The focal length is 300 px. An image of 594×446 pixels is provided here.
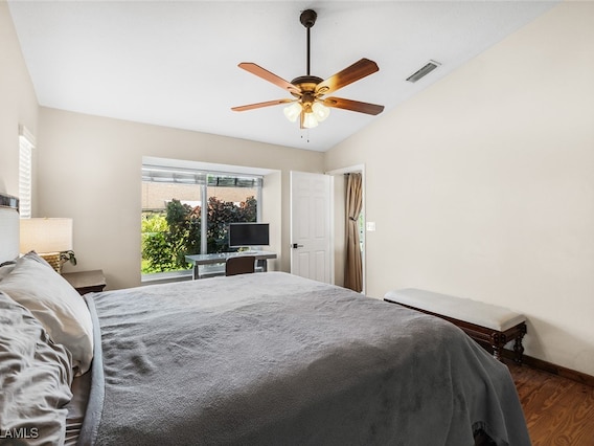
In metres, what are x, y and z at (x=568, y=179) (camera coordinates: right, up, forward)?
(2.37, 0.38, 2.60)

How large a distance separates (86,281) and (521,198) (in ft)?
13.9

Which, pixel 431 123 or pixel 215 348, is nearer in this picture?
pixel 215 348

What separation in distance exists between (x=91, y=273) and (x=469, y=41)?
14.9 ft

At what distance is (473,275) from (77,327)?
3.45 meters

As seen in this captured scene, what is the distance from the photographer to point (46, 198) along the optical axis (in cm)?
318

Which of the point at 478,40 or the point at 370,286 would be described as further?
the point at 370,286

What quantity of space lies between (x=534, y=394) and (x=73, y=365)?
307 centimetres

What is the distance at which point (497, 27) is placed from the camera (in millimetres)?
2813

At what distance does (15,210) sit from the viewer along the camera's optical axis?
2.03 meters

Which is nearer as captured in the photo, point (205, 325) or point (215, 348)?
point (215, 348)

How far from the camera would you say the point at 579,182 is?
2.54 m

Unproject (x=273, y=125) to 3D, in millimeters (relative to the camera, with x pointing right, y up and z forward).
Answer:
(-320, 1338, 4126)

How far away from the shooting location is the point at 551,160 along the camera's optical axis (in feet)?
8.85

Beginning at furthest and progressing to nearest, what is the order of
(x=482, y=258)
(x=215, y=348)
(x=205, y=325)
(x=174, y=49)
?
(x=482, y=258) → (x=174, y=49) → (x=205, y=325) → (x=215, y=348)

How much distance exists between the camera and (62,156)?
326 cm

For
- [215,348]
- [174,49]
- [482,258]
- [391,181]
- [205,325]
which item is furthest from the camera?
[391,181]

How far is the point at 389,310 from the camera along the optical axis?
1795mm

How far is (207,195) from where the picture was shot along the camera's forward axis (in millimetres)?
4849

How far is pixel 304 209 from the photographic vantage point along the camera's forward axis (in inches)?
191

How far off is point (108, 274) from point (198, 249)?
141 centimetres

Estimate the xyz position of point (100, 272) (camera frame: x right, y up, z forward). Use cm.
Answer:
(-213, -54, 331)

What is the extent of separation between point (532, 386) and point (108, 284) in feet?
14.0
